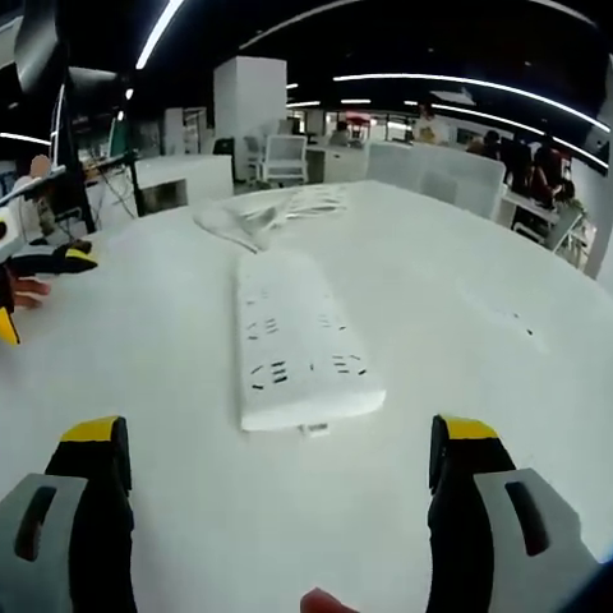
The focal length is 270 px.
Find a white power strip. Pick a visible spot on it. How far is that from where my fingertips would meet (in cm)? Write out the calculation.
Where the fingertips would meet: pixel (302, 415), depth ≈ 12.8 cm
White power strip: pixel (307, 376), depth ≈ 16.2 cm
Forward = object depth - fingertip depth = 16.2 - 12.8 = 3.4 cm
Right of the fingertips ≈ 0.5 cm
Down from the fingertips ≈ -1.2 cm
Distance = sqrt(forward^2 + right^2 + down^2) = sqrt(3.4^2 + 0.5^2 + (-1.2)^2) = 3.6 cm
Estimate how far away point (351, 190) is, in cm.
73.9
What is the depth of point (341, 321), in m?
0.212
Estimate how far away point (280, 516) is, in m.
0.119
